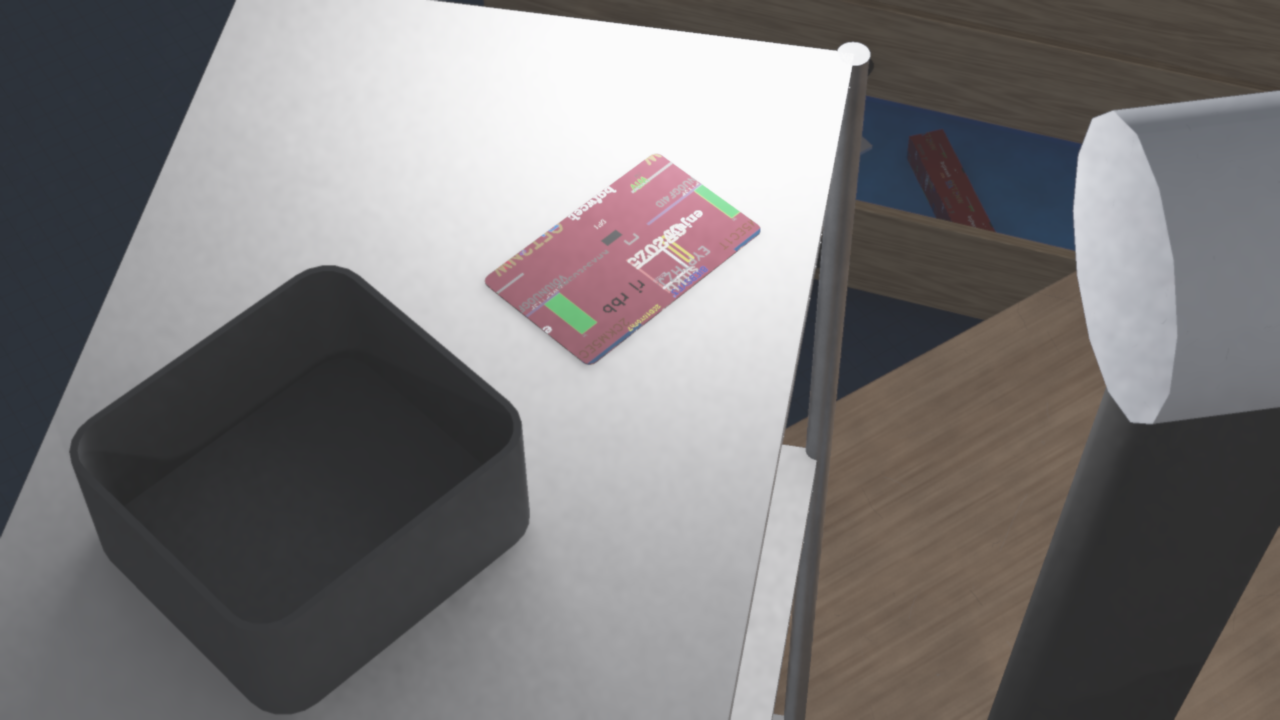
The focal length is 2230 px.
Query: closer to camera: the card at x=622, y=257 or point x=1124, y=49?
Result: card at x=622, y=257
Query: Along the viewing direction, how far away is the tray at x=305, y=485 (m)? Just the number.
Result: 0.714
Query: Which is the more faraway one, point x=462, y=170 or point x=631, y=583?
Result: point x=462, y=170
